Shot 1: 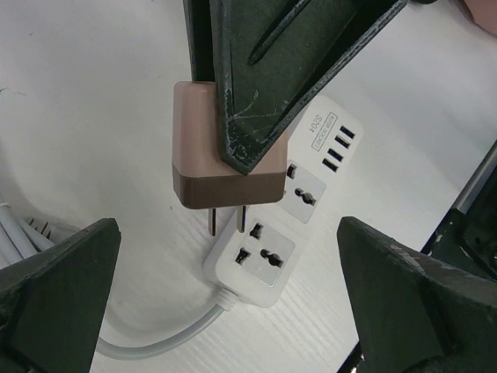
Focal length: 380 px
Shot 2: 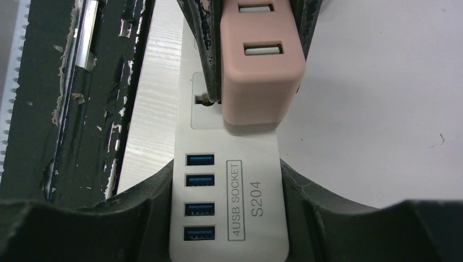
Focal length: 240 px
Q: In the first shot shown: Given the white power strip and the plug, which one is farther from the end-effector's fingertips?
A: white power strip
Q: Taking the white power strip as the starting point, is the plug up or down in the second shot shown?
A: up
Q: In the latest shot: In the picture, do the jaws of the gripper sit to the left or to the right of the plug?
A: left
